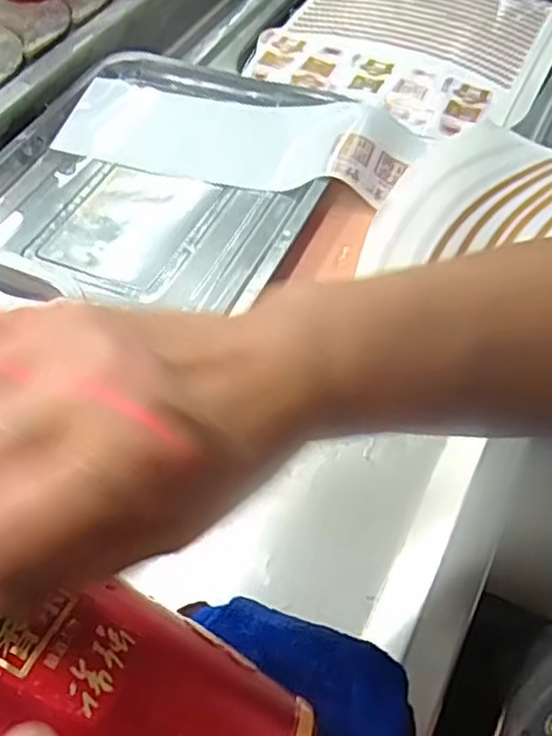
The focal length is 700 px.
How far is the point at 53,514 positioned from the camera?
0.158 m

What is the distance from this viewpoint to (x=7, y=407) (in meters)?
0.173

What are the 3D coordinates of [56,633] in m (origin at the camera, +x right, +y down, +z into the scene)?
(-0.069, 0.083, 0.203)

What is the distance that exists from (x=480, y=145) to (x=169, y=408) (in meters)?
0.518

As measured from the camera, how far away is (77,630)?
0.676ft

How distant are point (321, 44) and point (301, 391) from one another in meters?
0.683

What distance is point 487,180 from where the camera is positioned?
57.5 centimetres

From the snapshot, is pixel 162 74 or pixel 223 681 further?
pixel 162 74

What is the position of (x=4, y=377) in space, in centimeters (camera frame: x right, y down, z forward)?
(-7.4, 0.3, 18.0)

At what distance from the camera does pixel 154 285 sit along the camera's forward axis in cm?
52.3

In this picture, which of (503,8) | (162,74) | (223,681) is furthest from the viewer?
(503,8)

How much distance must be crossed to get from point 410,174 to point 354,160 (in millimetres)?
46

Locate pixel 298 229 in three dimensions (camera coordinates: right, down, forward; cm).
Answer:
(1.2, -9.7, 51.9)

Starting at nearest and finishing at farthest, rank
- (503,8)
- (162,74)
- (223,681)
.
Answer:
(223,681) → (162,74) → (503,8)

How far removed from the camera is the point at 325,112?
2.080 ft

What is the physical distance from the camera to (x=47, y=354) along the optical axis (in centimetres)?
18.3

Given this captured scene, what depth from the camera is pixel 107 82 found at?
0.676 meters

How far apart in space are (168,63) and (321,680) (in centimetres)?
58.8

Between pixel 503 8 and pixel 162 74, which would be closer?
pixel 162 74

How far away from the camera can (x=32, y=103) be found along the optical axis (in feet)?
2.038

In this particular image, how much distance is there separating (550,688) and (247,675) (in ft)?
0.395

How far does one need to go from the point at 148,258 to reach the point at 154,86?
240 mm
